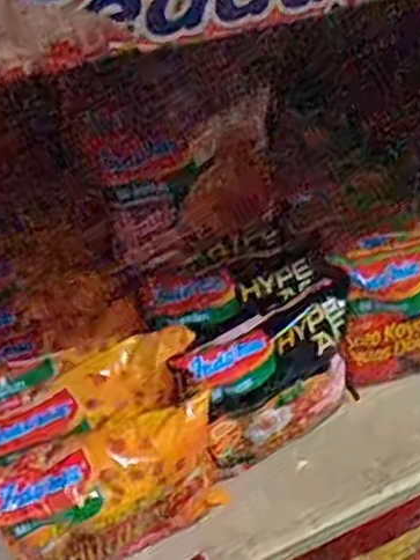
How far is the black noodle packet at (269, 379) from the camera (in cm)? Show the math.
Edges: (184, 390), (346, 304)
Real size: about 11.8 cm
Size in the image = sqrt((346 - 184)^2 + (390 - 304)^2) = 183 px
Focal length: about 790 px
Depth = focal length * real size / size in the image = 790 * 11.8 / 183 = 50.9 cm
